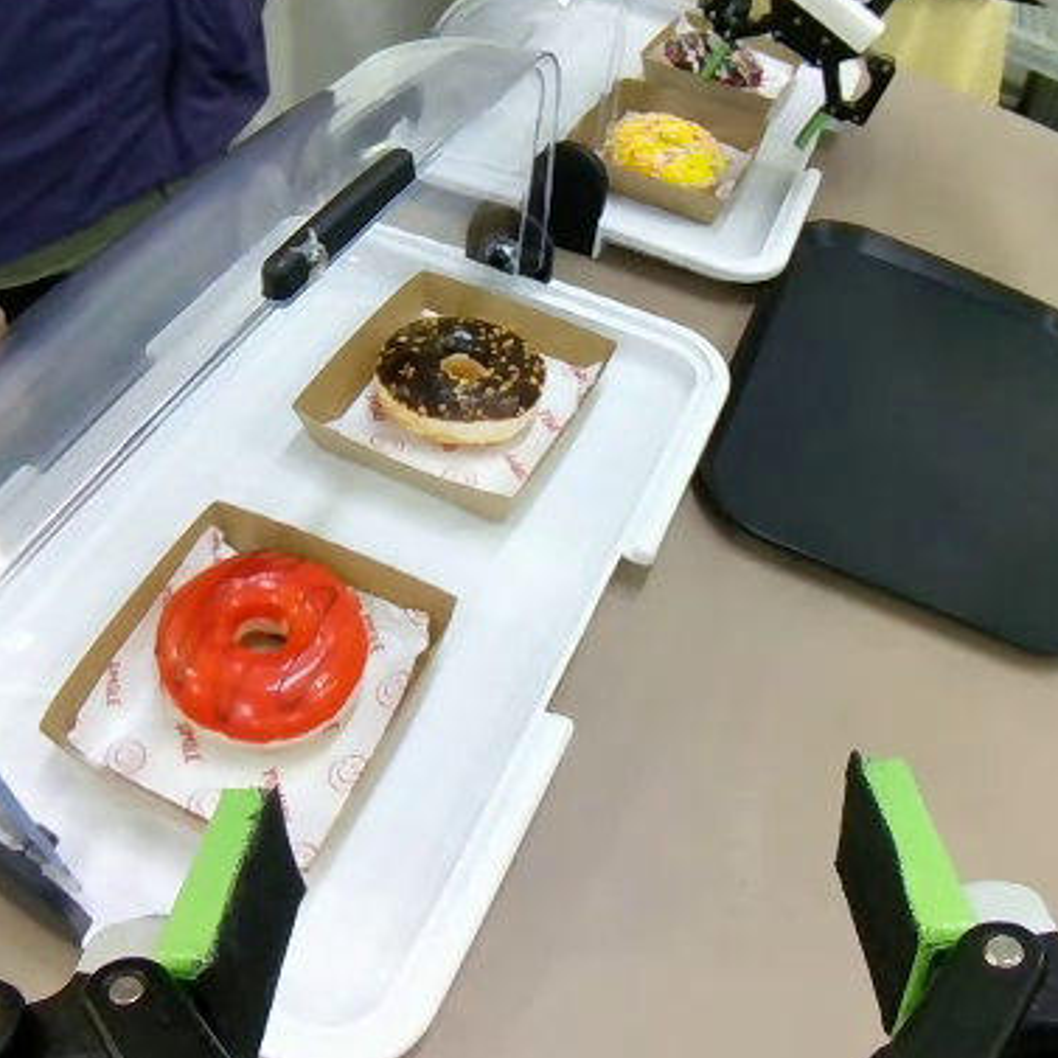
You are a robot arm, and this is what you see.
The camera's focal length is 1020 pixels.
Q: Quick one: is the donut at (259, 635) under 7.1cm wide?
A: No.
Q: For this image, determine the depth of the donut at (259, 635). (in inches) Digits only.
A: 17.0
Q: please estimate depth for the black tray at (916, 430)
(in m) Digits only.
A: 0.603
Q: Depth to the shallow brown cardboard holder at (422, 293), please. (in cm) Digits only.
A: 60.1
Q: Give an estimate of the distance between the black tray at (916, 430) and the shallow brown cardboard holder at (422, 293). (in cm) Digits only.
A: 31.9
